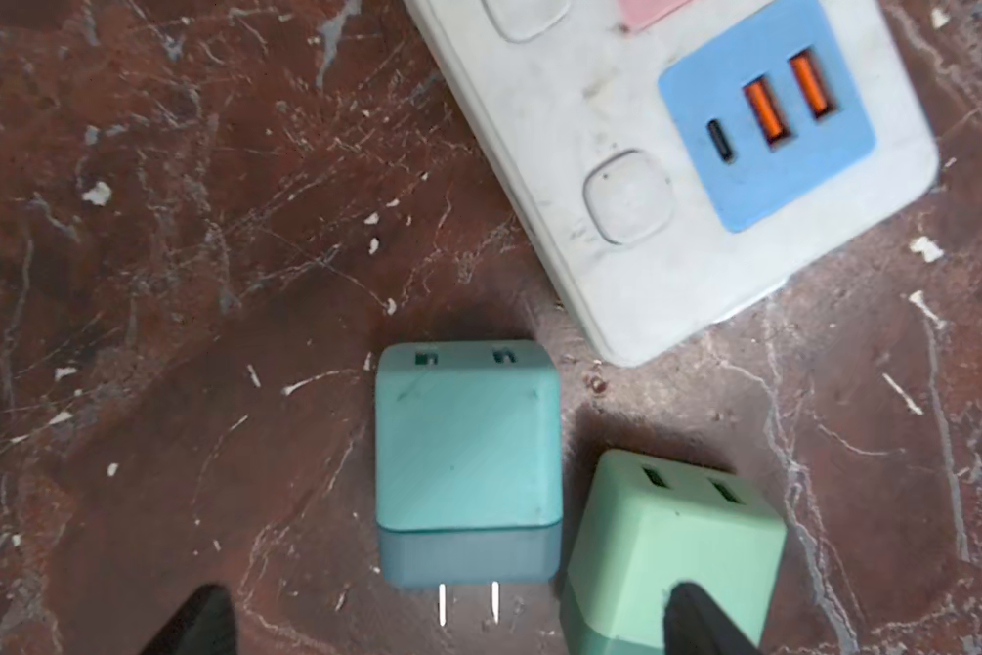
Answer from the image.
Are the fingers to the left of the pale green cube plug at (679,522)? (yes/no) Yes
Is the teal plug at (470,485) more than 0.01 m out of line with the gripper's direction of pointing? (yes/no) Yes
